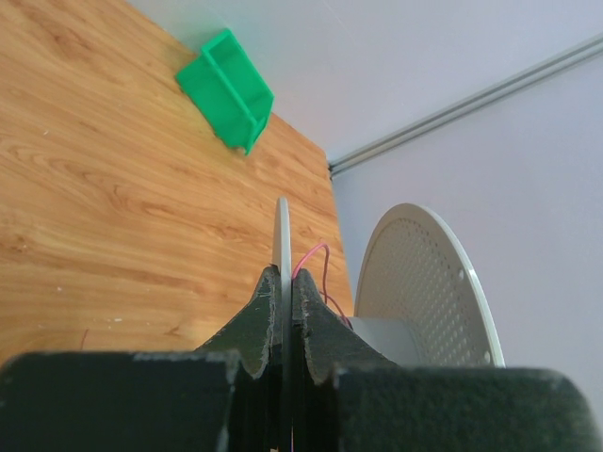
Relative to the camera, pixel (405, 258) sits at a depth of 18.6 centimetres.
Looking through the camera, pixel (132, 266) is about 47.3 centimetres away.
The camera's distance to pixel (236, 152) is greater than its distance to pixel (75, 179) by 28.4 centimetres.
